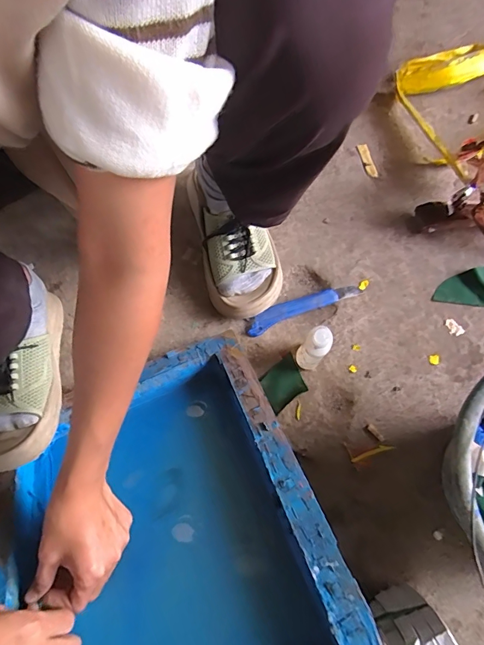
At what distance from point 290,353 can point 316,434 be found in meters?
0.108

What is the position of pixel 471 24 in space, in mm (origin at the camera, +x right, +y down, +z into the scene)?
(420, -546, 751)

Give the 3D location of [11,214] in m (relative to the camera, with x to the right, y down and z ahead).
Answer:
(-0.348, -0.163, 0.620)

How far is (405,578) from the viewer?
1.509ft

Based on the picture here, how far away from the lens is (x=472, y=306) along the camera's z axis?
0.570 metres

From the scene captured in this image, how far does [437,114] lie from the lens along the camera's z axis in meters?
0.688

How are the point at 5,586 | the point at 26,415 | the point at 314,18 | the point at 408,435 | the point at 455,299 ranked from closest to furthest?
the point at 314,18 < the point at 5,586 < the point at 26,415 < the point at 408,435 < the point at 455,299

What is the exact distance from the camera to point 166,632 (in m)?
0.345

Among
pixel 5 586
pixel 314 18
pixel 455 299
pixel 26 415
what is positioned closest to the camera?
pixel 314 18

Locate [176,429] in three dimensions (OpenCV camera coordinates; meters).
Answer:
(-0.078, 0.127, 0.487)

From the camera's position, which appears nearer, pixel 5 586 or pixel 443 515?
pixel 5 586

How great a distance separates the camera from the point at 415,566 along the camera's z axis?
1.515 feet

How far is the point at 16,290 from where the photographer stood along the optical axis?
448 mm

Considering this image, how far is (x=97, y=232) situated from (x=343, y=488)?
1.347ft

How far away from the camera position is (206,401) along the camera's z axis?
1.610ft

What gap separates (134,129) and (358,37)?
0.111 metres

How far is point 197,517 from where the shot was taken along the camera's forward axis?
406mm

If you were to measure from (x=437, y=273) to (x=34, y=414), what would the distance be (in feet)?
1.823

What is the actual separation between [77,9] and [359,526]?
521 millimetres

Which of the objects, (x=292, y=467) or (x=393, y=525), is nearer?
(x=292, y=467)

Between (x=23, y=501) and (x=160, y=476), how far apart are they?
144mm

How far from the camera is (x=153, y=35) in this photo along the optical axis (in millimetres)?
170

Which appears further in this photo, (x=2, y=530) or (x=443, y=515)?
(x=443, y=515)
